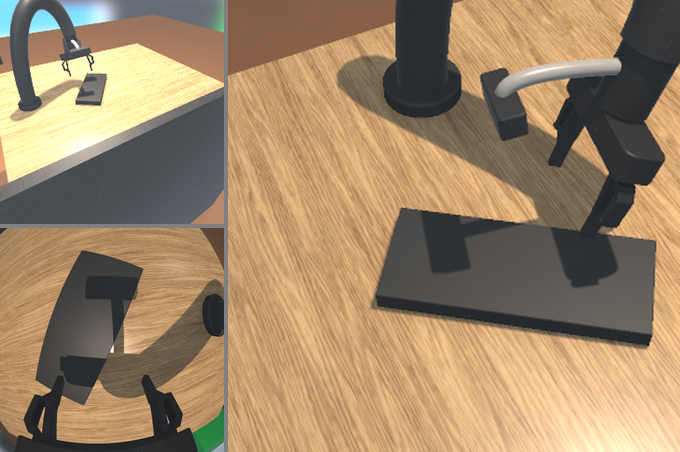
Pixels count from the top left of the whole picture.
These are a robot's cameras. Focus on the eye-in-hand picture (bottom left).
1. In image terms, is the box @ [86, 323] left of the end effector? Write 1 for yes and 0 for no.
1
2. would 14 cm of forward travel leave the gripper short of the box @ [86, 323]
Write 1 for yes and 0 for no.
0
